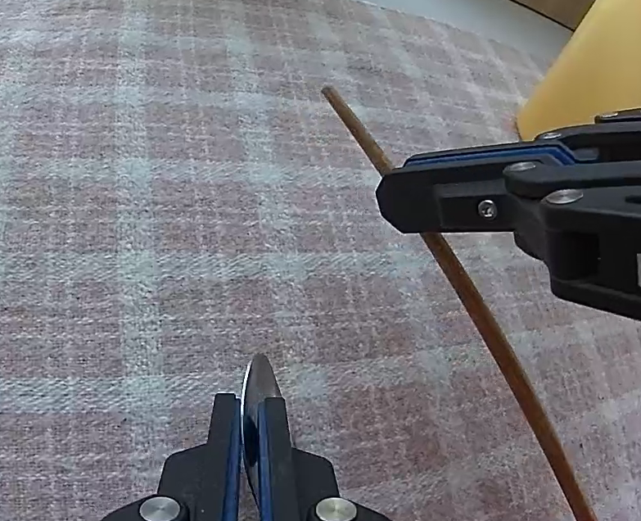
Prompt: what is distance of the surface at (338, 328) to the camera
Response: 16.3 cm, roughly.

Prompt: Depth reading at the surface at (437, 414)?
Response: I'd estimate 16.1 cm.

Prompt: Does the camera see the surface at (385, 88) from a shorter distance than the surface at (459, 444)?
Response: no

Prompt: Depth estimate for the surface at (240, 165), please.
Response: It's about 18.2 cm away.

